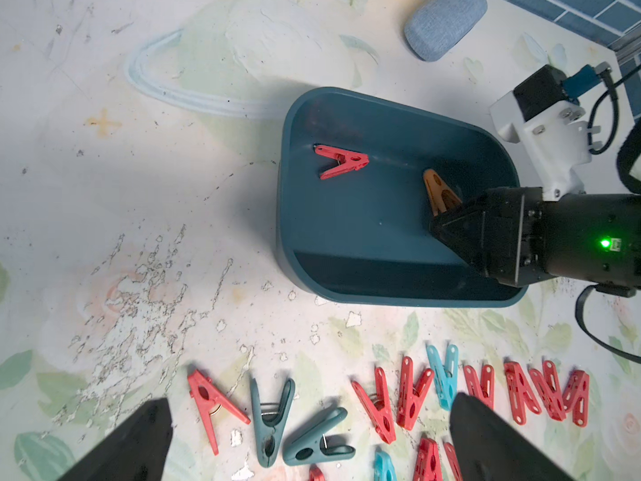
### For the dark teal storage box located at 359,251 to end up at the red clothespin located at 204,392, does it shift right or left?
Left.

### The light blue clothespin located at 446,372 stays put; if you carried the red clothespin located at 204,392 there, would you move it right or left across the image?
Right.

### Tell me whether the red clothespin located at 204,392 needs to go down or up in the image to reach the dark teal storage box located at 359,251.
Up.

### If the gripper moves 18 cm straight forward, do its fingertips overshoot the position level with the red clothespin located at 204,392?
Yes.

